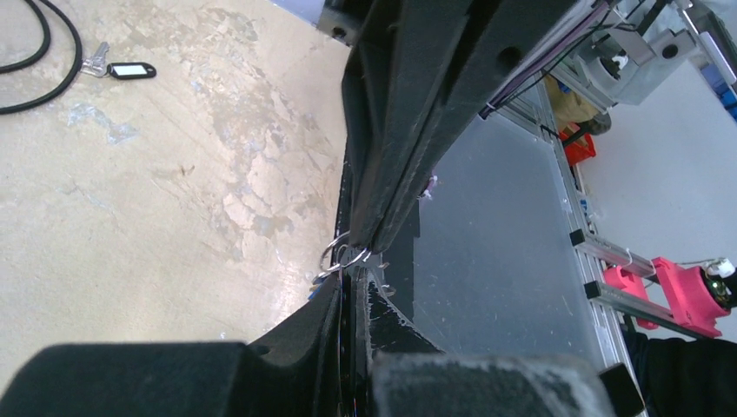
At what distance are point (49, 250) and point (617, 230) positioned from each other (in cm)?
299.3

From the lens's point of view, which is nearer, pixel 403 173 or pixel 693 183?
pixel 403 173

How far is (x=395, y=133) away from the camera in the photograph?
11.8 cm

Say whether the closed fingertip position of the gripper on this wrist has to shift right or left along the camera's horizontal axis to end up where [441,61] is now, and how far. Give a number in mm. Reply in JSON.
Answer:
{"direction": "right", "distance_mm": 27}

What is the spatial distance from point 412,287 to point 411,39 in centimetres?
39.9

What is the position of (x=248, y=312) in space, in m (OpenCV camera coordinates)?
(-0.121, 0.097, 0.359)

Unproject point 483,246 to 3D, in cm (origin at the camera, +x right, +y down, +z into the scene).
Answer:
(17.3, 5.5, 59.0)

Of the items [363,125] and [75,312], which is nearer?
[363,125]

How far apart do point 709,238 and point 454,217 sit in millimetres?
2346

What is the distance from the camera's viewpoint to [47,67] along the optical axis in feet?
1.195

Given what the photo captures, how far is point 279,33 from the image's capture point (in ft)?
1.902

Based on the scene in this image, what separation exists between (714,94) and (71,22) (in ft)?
10.467

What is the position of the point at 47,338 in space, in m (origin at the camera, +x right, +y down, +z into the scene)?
(-0.241, 0.093, 0.273)

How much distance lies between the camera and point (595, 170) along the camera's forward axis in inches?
113.00

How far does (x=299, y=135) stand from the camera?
50.2cm

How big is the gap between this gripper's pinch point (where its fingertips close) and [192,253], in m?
0.267

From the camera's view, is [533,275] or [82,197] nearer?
[82,197]

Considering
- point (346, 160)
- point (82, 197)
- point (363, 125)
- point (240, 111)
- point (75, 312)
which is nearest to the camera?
point (363, 125)

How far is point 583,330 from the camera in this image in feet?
2.070

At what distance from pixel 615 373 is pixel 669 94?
279.4cm

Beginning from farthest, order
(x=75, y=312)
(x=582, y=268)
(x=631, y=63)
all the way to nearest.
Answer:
(x=631, y=63) > (x=582, y=268) > (x=75, y=312)

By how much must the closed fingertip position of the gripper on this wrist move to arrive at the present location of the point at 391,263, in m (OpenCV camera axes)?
(0.030, 0.041, 0.326)

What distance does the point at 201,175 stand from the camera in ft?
1.308

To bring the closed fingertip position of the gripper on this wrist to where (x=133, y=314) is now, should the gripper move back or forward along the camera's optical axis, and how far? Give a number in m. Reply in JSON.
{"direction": "forward", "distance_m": 0.159}

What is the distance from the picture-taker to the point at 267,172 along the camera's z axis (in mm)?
446

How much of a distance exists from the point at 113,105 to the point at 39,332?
22.8 centimetres

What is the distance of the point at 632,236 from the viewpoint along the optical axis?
2.470 metres
